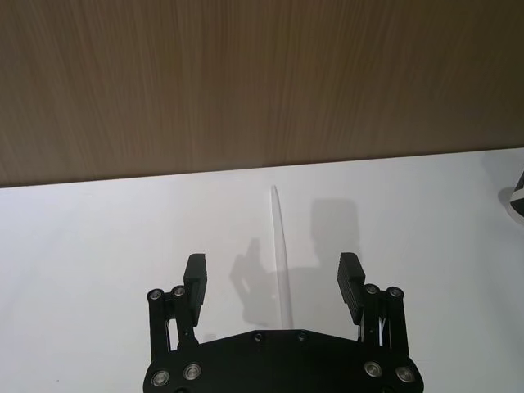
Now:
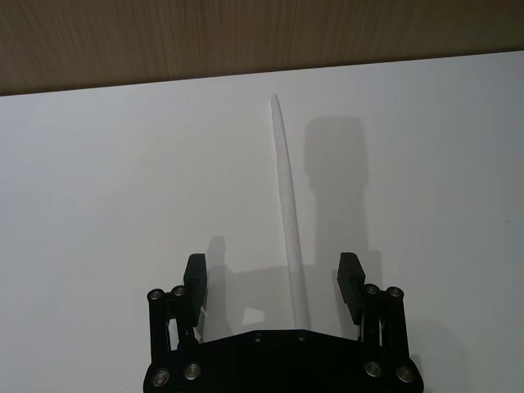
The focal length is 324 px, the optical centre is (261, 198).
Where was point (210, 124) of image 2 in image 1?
[219, 210]
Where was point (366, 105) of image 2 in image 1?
[348, 195]
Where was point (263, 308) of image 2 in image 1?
hidden
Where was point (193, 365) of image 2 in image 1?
on the gripper
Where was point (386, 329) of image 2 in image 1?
on the gripper
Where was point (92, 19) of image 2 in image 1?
[133, 128]
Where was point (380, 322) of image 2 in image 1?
on the gripper
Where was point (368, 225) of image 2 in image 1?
hidden
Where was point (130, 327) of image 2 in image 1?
hidden
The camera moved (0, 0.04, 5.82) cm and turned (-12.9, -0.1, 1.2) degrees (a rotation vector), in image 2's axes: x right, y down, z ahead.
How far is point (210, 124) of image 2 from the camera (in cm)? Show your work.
Same point in image 1: (219, 210)
Lens distortion: small
Without the rotation = (219, 210) rotated by (12.9, 0.1, -1.2) degrees = (218, 137)
Parallax in y = 137 − 124 = 13 px
Pixels from centre = 137 − 198 = -61 px
Depth = (focal length × move down − pixels from centre × move ahead) / parallax = (324 × 0.04 − (-61) × 5.82) / 13 = (12.96 − (-355.02)) / 13 = 367.98 / 13 = 28.3 cm
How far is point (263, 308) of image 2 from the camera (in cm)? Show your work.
Same point in image 1: hidden, so can't triangulate
Depth by eye ≈ 17.7 cm
